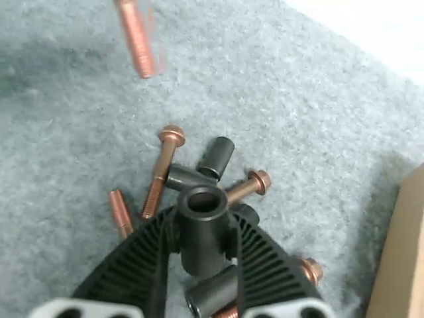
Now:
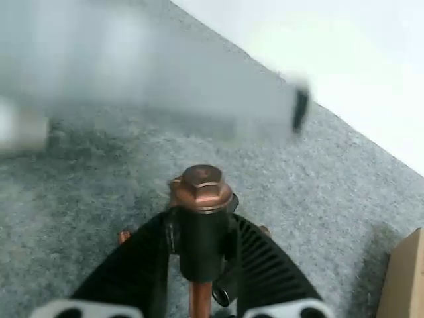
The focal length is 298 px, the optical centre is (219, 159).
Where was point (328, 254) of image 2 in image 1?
[333, 191]
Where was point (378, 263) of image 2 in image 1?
[387, 196]
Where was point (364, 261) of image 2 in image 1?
[371, 195]
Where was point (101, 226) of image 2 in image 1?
[89, 186]
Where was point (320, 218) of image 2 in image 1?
[325, 154]
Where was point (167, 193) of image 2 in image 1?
[158, 145]
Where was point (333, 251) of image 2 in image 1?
[339, 188]
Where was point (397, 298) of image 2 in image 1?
[406, 232]
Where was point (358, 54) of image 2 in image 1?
out of view
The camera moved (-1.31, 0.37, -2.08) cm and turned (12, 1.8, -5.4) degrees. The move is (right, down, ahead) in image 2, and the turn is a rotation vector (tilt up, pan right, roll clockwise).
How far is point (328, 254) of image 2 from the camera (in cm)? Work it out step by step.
Match in image 1: (333, 191)
Lens distortion: small
Without the rotation = (333, 191) rotated by (-12, -1.8, 5.4) degrees = (321, 267)
Disparity in y = 267 - 254 = 13 px
Pixels from centre = 267 - 159 = 108 px
Depth = (focal length * move down - pixels from centre * move ahead) / disparity = (298 * 0.37 - 108 * (-2.08)) / 13 = (110.26 - (-224.64)) / 13 = 334.9 / 13 = 25.8 cm
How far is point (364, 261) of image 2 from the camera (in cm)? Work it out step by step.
Match in image 1: (371, 195)
Lens distortion: small
Without the rotation = (371, 195) rotated by (-12, -1.8, 5.4) degrees = (360, 274)
Disparity in y = 274 - 261 = 13 px
Pixels from centre = 274 - 159 = 115 px
Depth = (focal length * move down - pixels from centre * move ahead) / disparity = (298 * 0.37 - 115 * (-2.08)) / 13 = (110.26 - (-239.2)) / 13 = 349.46 / 13 = 26.9 cm
